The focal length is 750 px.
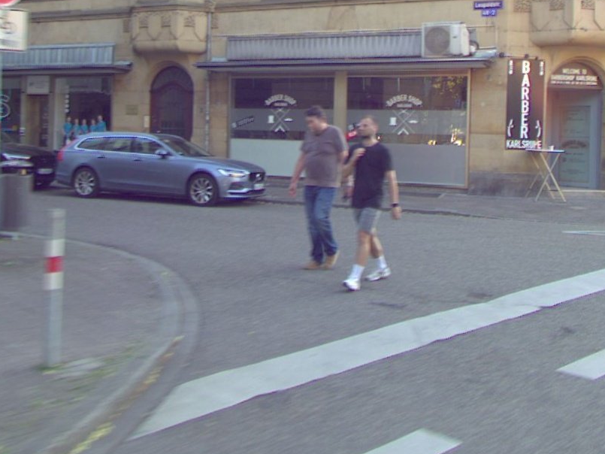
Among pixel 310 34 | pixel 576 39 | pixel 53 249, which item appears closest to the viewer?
pixel 53 249

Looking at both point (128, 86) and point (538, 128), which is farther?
point (128, 86)

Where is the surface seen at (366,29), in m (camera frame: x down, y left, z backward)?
(-4.63, -1.56, -18.06)

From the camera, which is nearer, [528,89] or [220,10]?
[528,89]

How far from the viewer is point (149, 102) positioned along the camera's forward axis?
67.8ft

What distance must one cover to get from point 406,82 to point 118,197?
9562 mm

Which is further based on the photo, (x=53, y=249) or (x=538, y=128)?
(x=538, y=128)

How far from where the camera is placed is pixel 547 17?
17.5 m

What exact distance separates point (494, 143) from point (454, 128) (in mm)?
939

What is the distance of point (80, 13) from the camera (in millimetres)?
20836

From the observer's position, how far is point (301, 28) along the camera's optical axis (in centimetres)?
1859

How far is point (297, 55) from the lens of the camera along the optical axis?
18647 millimetres

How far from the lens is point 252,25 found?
1907 centimetres

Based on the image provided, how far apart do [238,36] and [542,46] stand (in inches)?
291

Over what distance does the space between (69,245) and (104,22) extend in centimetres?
1328

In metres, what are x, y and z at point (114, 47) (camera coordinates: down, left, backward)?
(-4.89, 5.37, -20.53)

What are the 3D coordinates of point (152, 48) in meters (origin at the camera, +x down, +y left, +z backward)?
(-4.60, 4.03, -19.49)

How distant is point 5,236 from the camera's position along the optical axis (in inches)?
381

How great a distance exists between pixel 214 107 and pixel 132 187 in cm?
481

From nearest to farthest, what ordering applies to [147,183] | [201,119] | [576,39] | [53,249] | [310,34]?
[53,249]
[147,183]
[576,39]
[310,34]
[201,119]

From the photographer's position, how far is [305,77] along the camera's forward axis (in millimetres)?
22596

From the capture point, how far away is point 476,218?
1414cm

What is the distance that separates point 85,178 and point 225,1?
6.30 m
